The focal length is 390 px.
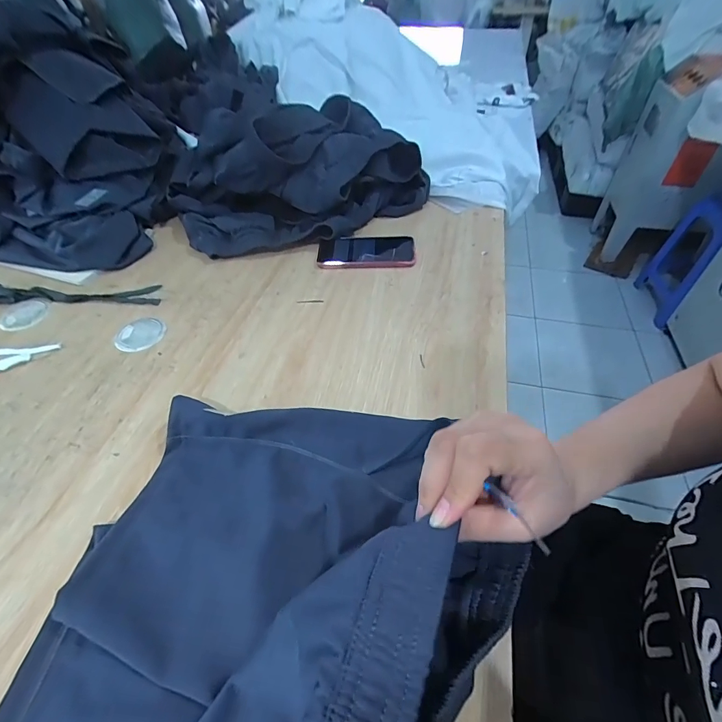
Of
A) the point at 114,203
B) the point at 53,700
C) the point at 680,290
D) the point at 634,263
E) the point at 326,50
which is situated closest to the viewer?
the point at 53,700

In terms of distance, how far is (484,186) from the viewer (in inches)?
30.82

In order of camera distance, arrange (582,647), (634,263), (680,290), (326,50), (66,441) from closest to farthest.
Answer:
(582,647) → (66,441) → (326,50) → (680,290) → (634,263)

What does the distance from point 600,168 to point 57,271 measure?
2322mm

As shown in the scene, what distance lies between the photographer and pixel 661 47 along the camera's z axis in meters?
1.65

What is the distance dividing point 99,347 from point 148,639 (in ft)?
1.27

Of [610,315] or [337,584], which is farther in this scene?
[610,315]

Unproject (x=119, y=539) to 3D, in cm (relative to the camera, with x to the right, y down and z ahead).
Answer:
(-21.0, 15.5, 33.8)

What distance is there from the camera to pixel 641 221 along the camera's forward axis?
1755mm

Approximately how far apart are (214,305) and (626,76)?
2097 mm

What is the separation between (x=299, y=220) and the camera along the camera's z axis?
69.7cm

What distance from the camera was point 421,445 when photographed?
391 millimetres

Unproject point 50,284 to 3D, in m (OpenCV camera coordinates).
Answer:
(-0.495, -0.122, 0.622)

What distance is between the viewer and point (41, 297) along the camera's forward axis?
1.967 ft

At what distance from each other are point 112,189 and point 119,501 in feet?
1.84

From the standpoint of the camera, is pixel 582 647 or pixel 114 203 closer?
pixel 582 647

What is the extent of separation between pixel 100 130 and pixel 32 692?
0.78 m

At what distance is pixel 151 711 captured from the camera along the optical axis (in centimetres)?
27.3

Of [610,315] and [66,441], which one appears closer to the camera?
[66,441]

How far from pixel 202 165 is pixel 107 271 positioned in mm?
283

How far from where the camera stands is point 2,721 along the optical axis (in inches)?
10.79

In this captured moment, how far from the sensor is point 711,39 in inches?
59.45

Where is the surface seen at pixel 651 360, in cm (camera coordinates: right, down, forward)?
(116.4, -0.1, 156.0)
